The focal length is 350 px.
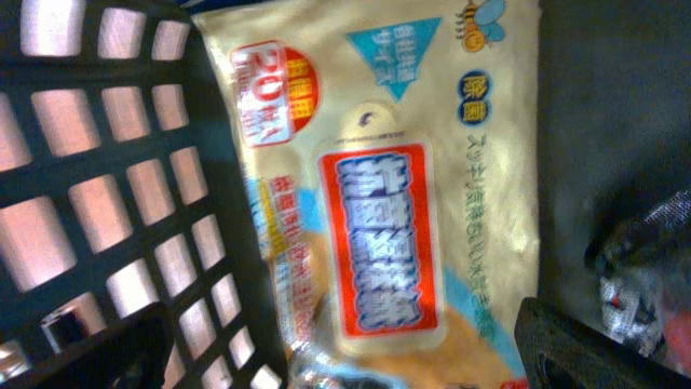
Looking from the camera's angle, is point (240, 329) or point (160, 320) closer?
point (160, 320)

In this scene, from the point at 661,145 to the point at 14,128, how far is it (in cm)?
22.4

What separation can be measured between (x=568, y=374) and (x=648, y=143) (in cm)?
11.5

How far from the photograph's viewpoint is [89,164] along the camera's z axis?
0.117 meters

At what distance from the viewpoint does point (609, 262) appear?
0.154 m

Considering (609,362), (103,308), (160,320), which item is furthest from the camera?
(103,308)

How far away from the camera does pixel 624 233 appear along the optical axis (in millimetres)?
149

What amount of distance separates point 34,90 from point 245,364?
15.7 cm

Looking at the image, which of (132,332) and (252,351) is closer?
(132,332)

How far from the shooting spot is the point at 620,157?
14.3 cm

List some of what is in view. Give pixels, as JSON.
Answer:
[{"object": "dark mesh basket", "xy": [120, 217]}, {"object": "crinkled dark wrapper", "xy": [648, 282]}]

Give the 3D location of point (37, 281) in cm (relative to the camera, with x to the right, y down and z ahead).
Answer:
(-9.3, 2.6, 10.4)

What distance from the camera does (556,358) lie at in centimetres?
7.7

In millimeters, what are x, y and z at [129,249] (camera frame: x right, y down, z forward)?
(-82, 20, 130)

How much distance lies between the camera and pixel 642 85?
134mm

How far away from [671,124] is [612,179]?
1.09 inches

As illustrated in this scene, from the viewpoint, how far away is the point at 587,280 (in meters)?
0.162

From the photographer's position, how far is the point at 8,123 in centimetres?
9.8
